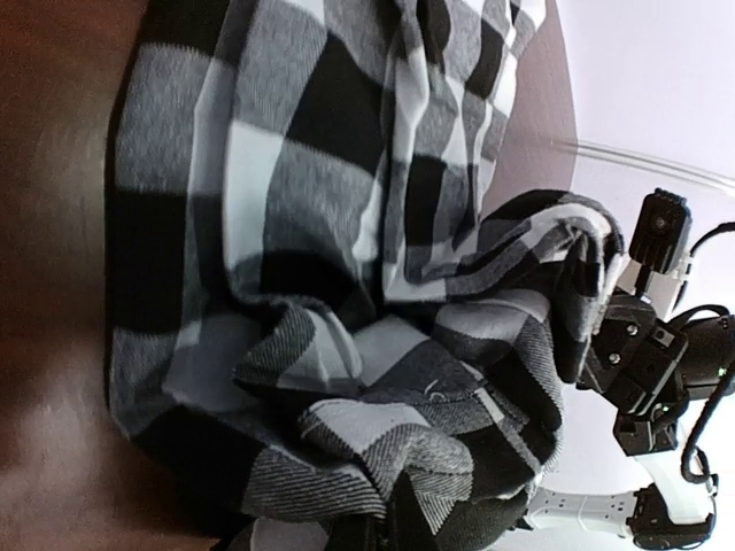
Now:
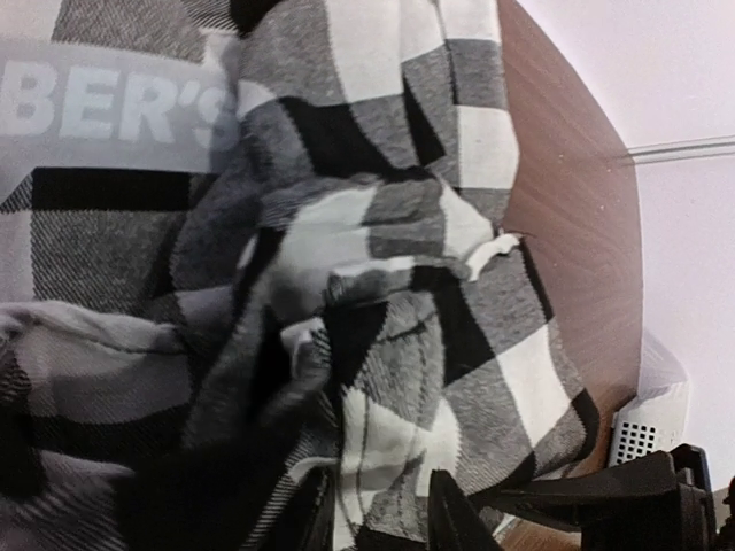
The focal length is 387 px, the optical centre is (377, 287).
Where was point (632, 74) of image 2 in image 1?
[605, 69]
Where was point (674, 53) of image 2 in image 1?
[644, 65]
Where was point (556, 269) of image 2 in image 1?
[521, 139]
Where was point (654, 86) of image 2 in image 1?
[618, 88]
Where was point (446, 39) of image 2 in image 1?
out of view
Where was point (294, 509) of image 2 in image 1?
on the gripper
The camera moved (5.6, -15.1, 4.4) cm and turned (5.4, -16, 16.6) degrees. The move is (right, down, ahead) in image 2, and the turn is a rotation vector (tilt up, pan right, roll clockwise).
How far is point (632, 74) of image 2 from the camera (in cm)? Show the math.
Same point in image 1: (605, 69)
Lens distortion: too large to triangulate
Depth ~ 39.1 cm
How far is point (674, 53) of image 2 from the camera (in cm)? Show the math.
Same point in image 1: (644, 65)
Lens distortion: too large to triangulate
Depth ~ 32.3 cm
